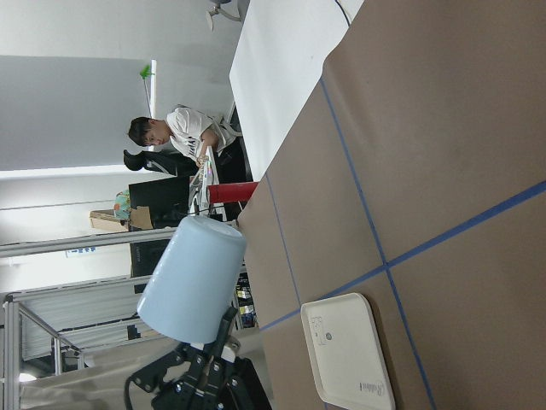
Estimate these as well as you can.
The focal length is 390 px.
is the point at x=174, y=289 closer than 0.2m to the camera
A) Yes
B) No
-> B
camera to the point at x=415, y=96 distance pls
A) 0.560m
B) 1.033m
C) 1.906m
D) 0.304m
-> A
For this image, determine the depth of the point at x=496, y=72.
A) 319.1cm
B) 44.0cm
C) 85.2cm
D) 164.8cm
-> B
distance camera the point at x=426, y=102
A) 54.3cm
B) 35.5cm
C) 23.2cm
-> A
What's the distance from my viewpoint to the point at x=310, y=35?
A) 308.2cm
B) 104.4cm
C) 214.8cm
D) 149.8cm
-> B
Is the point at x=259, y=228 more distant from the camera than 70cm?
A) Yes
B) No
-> A
